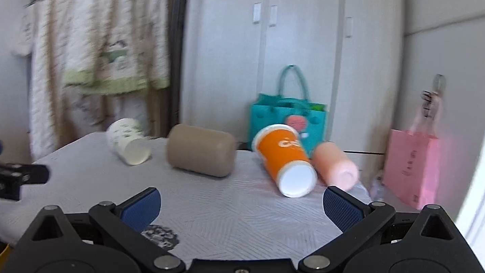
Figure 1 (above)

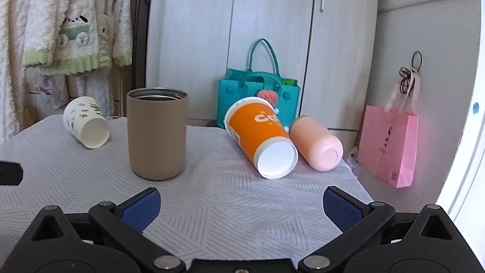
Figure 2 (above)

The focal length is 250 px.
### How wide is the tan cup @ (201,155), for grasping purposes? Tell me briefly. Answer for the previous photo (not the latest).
That'd be about 0.075 m.

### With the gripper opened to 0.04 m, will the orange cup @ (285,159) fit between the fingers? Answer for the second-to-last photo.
no

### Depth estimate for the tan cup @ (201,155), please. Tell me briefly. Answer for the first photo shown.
About 0.396 m.

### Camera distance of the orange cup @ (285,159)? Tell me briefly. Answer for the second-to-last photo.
Its depth is about 0.380 m.

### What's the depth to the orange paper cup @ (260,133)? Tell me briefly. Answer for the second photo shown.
About 0.343 m from the camera.

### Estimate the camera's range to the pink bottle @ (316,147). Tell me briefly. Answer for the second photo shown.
0.357 m.

